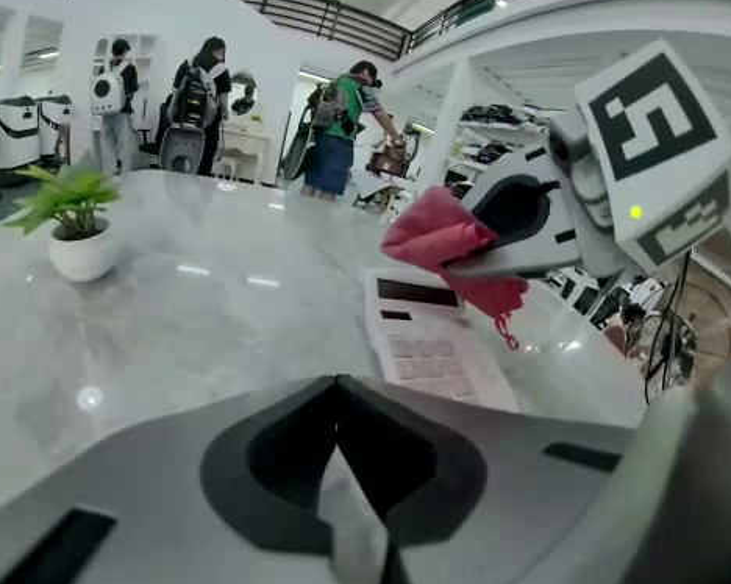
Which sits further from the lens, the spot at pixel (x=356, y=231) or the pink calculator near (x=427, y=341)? the spot at pixel (x=356, y=231)
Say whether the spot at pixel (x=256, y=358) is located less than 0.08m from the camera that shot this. no
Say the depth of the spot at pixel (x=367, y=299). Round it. 0.21m
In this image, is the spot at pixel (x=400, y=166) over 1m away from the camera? yes
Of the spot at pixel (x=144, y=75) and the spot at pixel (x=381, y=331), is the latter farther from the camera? no
